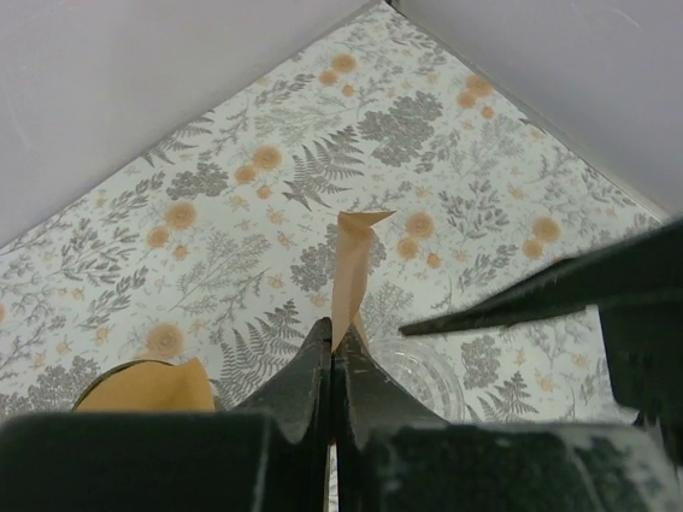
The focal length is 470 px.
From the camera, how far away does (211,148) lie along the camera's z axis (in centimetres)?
68.2

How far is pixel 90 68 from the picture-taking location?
1.727ft

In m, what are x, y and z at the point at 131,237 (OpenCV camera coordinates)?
(-0.277, -0.024, 0.620)

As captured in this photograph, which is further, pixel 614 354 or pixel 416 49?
pixel 416 49

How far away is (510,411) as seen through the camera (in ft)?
1.864

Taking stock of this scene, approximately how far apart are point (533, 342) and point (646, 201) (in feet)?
0.981

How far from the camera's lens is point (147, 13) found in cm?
53.3

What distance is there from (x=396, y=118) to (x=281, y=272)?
0.997 ft

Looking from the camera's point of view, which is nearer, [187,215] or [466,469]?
[466,469]

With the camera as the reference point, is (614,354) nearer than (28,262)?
Yes

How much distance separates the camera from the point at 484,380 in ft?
1.908

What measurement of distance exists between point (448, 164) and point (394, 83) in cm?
16.5

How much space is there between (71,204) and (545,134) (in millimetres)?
699

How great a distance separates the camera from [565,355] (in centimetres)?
60.1

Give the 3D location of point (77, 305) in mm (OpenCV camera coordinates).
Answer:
(-328, 62, 581)

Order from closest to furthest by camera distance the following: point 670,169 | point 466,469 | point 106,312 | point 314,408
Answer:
1. point 466,469
2. point 314,408
3. point 106,312
4. point 670,169

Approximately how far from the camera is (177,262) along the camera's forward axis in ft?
2.006

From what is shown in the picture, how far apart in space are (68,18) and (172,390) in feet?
1.281

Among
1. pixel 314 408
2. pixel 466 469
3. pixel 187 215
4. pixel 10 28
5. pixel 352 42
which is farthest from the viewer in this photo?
pixel 352 42

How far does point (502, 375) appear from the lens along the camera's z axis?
1.920ft

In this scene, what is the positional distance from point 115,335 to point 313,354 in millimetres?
539

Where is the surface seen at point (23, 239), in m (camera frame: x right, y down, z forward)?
(-0.415, -0.022, 0.609)

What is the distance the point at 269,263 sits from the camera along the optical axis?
0.621 meters
